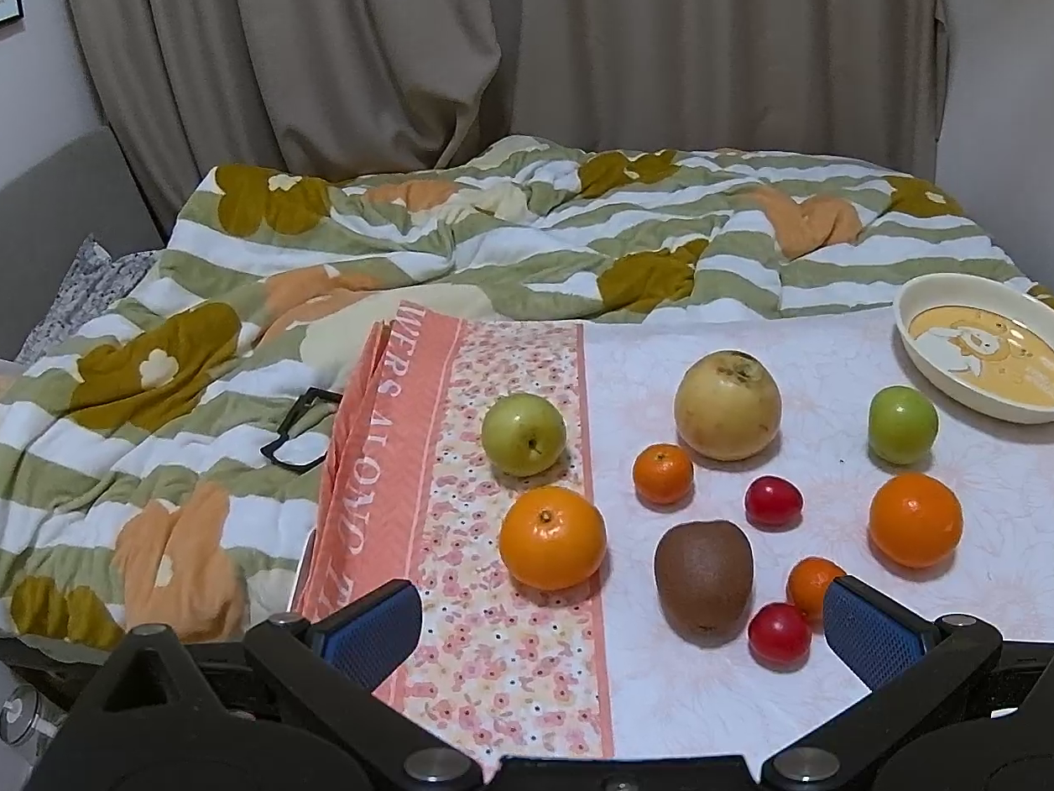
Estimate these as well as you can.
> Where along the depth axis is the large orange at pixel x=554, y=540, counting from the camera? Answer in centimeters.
32.3 centimeters.
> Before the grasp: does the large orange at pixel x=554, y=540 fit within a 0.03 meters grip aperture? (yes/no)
No.
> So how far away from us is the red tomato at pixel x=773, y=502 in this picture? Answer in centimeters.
36.0 centimeters.
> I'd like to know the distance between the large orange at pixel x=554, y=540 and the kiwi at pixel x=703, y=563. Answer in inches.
3.1 inches.
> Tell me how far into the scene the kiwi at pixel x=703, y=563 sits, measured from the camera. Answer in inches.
12.4 inches.
